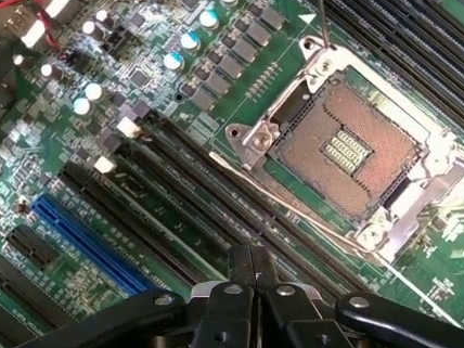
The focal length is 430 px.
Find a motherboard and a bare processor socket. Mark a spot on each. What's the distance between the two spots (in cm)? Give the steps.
Motherboard: pixel (197, 67), depth ≈ 21.1 cm
Bare processor socket: pixel (343, 149), depth ≈ 20.7 cm
Gap in the image plane ≈ 8.1 cm
Depth gap = 21.1 - 20.7 = 0.4 cm
Total distance = √(gap in the image plane² + depth gap²) = √(8.1² + 0.4²) = 8.1 cm
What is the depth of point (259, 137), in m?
0.204
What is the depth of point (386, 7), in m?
0.203
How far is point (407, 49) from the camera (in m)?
0.201
